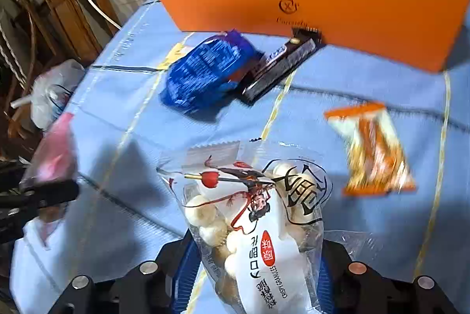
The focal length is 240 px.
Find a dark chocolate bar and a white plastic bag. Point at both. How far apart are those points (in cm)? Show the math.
Dark chocolate bar: at (280, 65), depth ≈ 22.3 cm
White plastic bag: at (53, 93), depth ≈ 60.6 cm
Offset in the image plane ≈ 74.8 cm
Depth offset = 60.6 − 22.3 = 38.3 cm
Straight-line distance = √(offset in the image plane² + depth offset²) = √(74.8² + 38.3²) = 84.0 cm
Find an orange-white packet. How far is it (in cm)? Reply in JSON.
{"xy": [375, 152], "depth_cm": 18.1}
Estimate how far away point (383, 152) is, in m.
0.18
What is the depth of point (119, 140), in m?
0.26
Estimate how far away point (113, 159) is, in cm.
25.0
